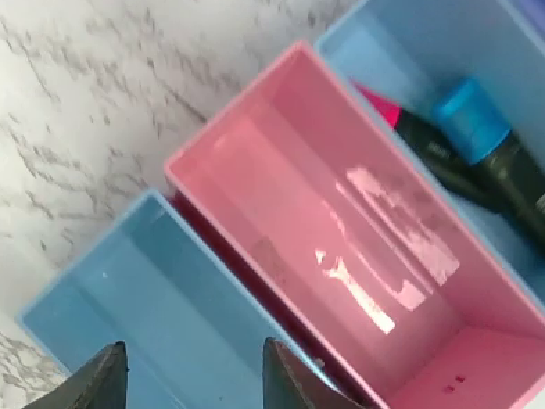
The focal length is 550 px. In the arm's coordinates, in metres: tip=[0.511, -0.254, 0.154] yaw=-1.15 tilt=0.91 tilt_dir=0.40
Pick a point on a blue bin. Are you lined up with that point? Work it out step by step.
Blue bin: pixel (438, 24)
Where the gripper would land, going straight down: (189, 329)
Offset right in the image ≈ 0.111 m
Offset up in the image ≈ 0.136 m
Image right, in the arm's axes = (cos(yaw), sin(yaw)) = (cos(-1.15), sin(-1.15)) = (0.408, -0.913)
Image up, in the arm's axes = (-sin(yaw), cos(yaw)) = (0.913, 0.408)
Move = offset right × image right + offset up × image up = 0.111 × (0.408, -0.913) + 0.136 × (0.913, 0.408) = (0.169, -0.046) m
New position = tip + move = (0.511, -0.254) + (0.169, -0.046) = (0.680, -0.300) m
Length of the move = √(0.169² + (-0.046)²) = 0.175 m
Lined up (within 0.02 m)? 0.175 ≥ 0.02, so no
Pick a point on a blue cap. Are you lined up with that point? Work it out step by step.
Blue cap: pixel (466, 117)
Where the gripper would land, going straight down: (189, 329)
Offset right in the image ≈ 0.130 m
Offset up in the image ≈ 0.100 m
Image right, in the arm's axes = (cos(yaw), sin(yaw)) = (cos(-1.15), sin(-1.15)) = (0.408, -0.913)
Image up, in the arm's axes = (-sin(yaw), cos(yaw)) = (0.913, 0.408)
Move = offset right × image right + offset up × image up = 0.130 × (0.408, -0.913) + 0.100 × (0.913, 0.408) = (0.144, -0.078) m
New position = tip + move = (0.511, -0.254) + (0.144, -0.078) = (0.655, -0.332) m
Length of the move = √(0.144² + (-0.078)²) = 0.164 m
Lined up (within 0.02 m)? 0.164 ≥ 0.02, so no
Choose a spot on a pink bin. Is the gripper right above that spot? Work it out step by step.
Pink bin: pixel (294, 183)
Where the gripper would land, going straight down: (189, 329)
Offset right in the image ≈ 0.055 m
Offset up in the image ≈ 0.074 m
Image right, in the arm's axes = (cos(yaw), sin(yaw)) = (cos(-1.15), sin(-1.15)) = (0.408, -0.913)
Image up, in the arm's axes = (-sin(yaw), cos(yaw)) = (0.913, 0.408)
Move = offset right × image right + offset up × image up = 0.055 × (0.408, -0.913) + 0.074 × (0.913, 0.408) = (0.090, -0.020) m
New position = tip + move = (0.511, -0.254) + (0.090, -0.020) = (0.601, -0.274) m
Length of the move = √(0.090² + (-0.020)²) = 0.092 m
Lined up (within 0.02 m)? 0.092 ≥ 0.02, so no
